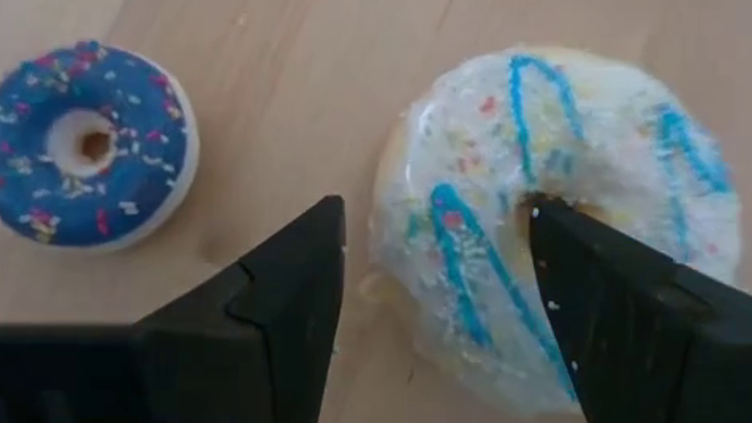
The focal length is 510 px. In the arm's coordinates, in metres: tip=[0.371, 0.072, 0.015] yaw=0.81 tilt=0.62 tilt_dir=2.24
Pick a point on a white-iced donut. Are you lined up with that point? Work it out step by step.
White-iced donut: at (607, 151)
Going straight down, the gripper lands at: (431, 227)
Gap right in the image ≈ 0.039 m
Gap up in the image ≈ 0.017 m
Image right, in the arm's axes = (cos(yaw), sin(yaw)) = (cos(0.81), sin(0.81)) = (0.689, 0.724)
Image up, in the arm's axes = (-sin(yaw), cos(yaw)) = (-0.724, 0.689)
Move = gap right × image right + gap up × image up = 0.039 × (0.689, 0.724) + 0.017 × (-0.724, 0.689) = (0.015, 0.040) m
Target = tip + move = (0.371, 0.072) + (0.015, 0.040) = (0.386, 0.112) m
Distance to move = √(0.015² + 0.040²) = 0.043 m
Lined up (within 0.02 m)? 0.043 ≥ 0.02, so no
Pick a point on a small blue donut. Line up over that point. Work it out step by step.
Small blue donut: at (83, 167)
Going straight down, the gripper lands at: (431, 227)
Gap right in the image ≈ -0.077 m
Gap up in the image ≈ 0.013 m
Image right, in the arm's axes = (cos(yaw), sin(yaw)) = (cos(0.81), sin(0.81)) = (0.689, 0.724)
Image up, in the arm's axes = (-sin(yaw), cos(yaw)) = (-0.724, 0.689)
Move = gap right × image right + gap up × image up = -0.077 × (0.689, 0.724) + 0.013 × (-0.724, 0.689) = (-0.062, -0.047) m
Target = tip + move = (0.371, 0.072) + (-0.062, -0.047) = (0.309, 0.025) m
Distance to move = √((-0.062)² + (-0.047)²) = 0.078 m
Lined up before the move (within 0.02 m)? 0.078 ≥ 0.02, so no
